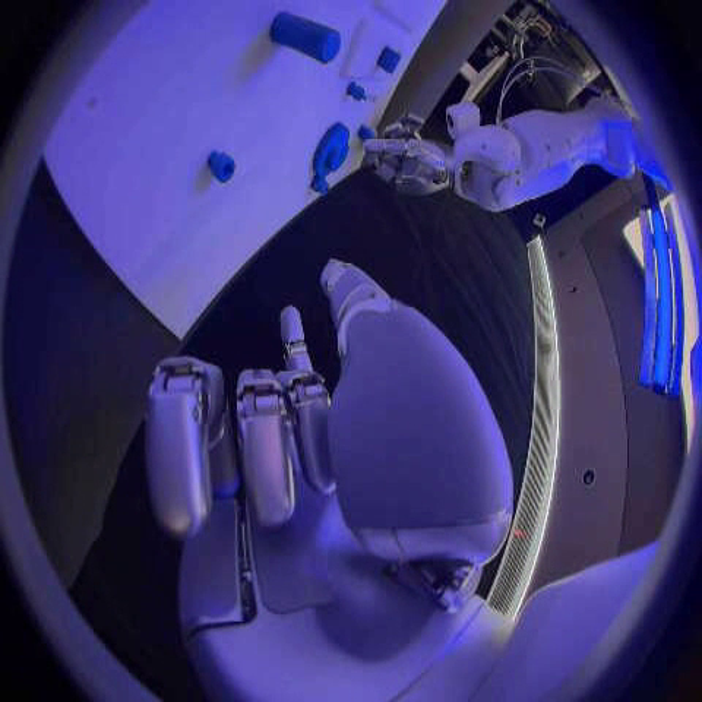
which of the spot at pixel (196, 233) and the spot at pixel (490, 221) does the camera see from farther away spot at pixel (490, 221)
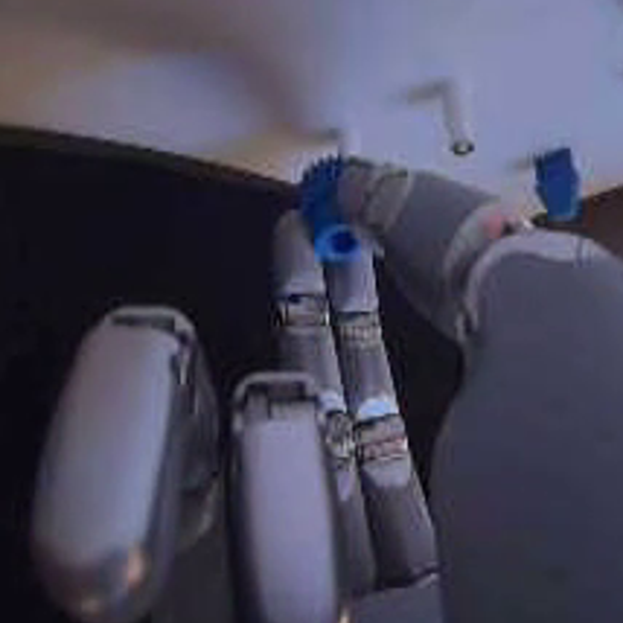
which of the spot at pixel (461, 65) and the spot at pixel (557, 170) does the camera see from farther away spot at pixel (557, 170)
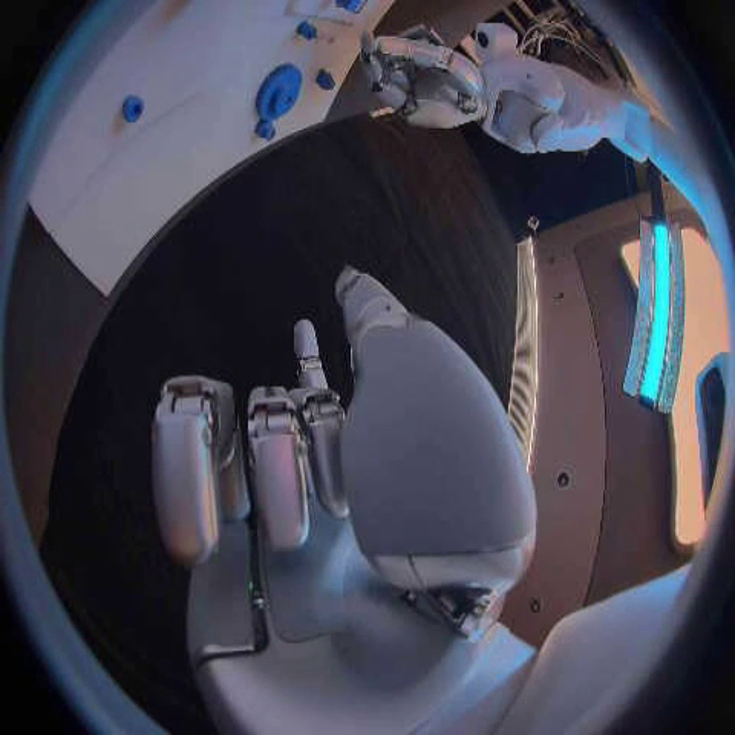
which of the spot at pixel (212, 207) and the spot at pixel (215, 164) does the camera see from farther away spot at pixel (212, 207)
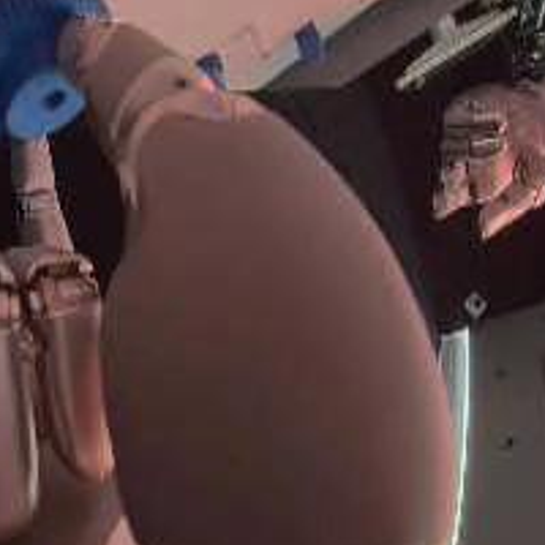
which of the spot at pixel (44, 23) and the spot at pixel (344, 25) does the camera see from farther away spot at pixel (344, 25)
